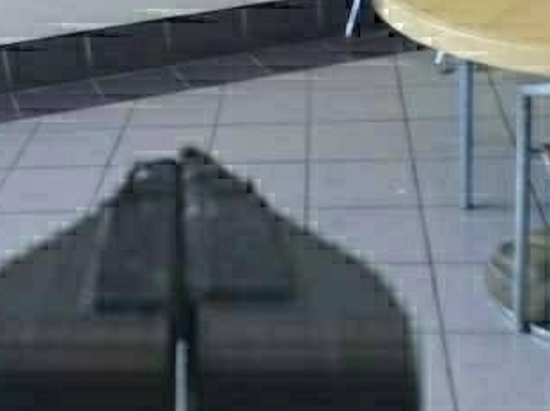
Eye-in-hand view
The distance from the camera to the spot at pixel (309, 64) comes out to 3.38 meters.
The spot at pixel (529, 112) lies at a distance from the spot at pixel (439, 397) of about 0.50 meters.
From the look of it, the spot at pixel (529, 112) is 1.92 meters from the camera.
